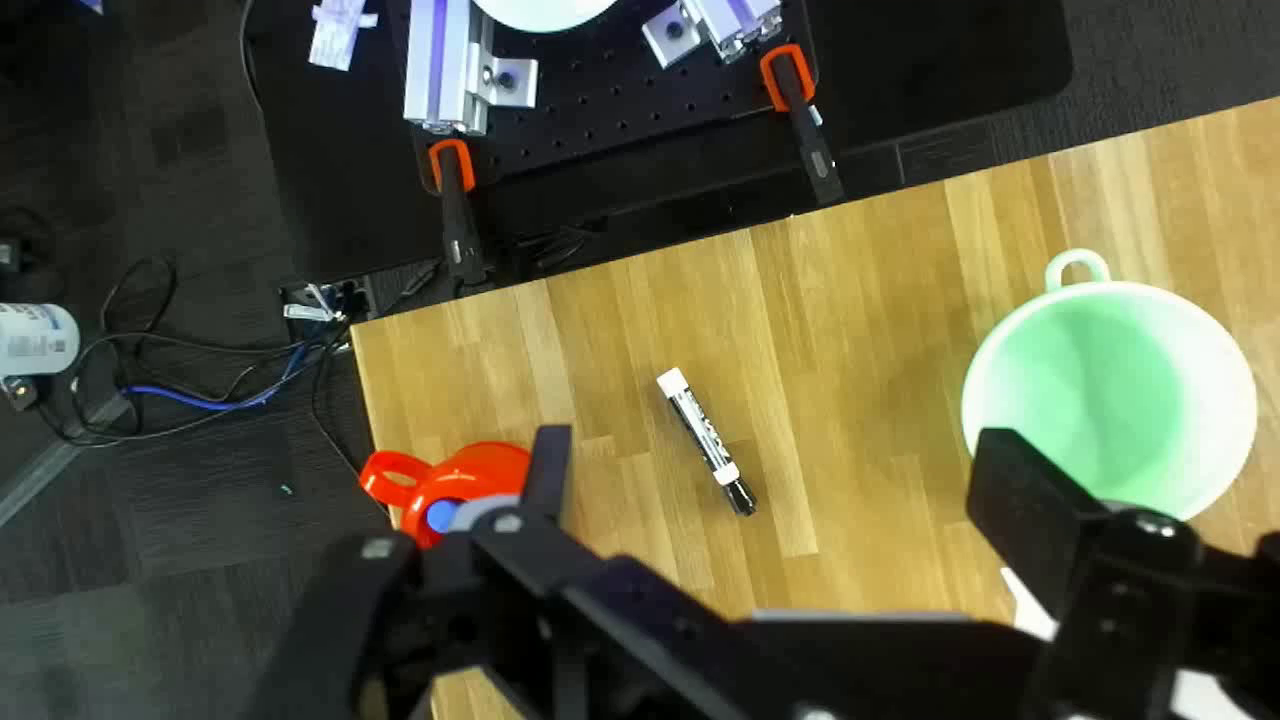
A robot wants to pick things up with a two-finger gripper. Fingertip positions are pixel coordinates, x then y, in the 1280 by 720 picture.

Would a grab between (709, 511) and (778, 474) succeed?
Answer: No

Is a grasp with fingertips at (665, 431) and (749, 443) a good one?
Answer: Yes

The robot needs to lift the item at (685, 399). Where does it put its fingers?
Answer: [[690, 452], [732, 428]]

